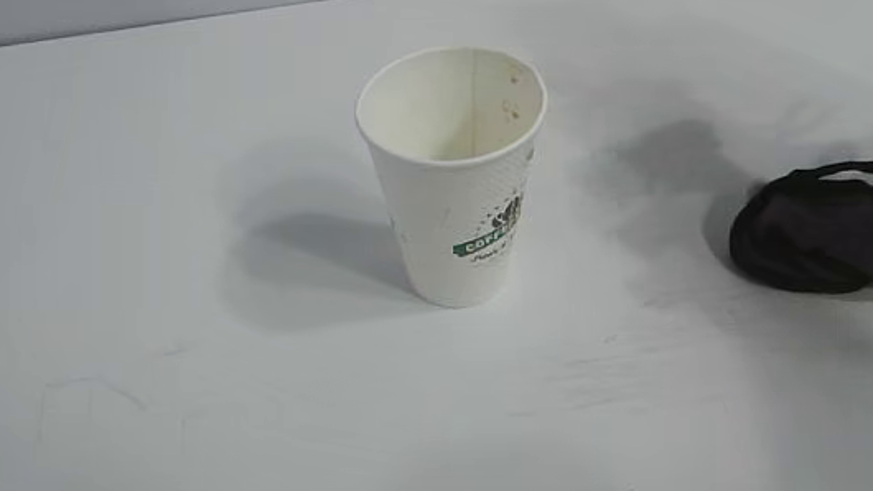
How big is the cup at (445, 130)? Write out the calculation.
Actual size ≈ 12.4 cm
Edges: (410, 281), (465, 48)
Apparent size = √((465 - 410)² + (281 - 48)²) = 239 px
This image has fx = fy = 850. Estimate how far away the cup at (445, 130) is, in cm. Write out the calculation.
Distance = focal length × actual size / apparent size = 850 × 12.4 / 239 = 44.1 cm
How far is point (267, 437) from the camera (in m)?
0.437
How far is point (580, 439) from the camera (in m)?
0.421
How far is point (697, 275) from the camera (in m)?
0.476
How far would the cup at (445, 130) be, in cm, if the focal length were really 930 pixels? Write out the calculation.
Distance = focal length × actual size / apparent size = 930 × 12.4 / 239 = 48.3 cm
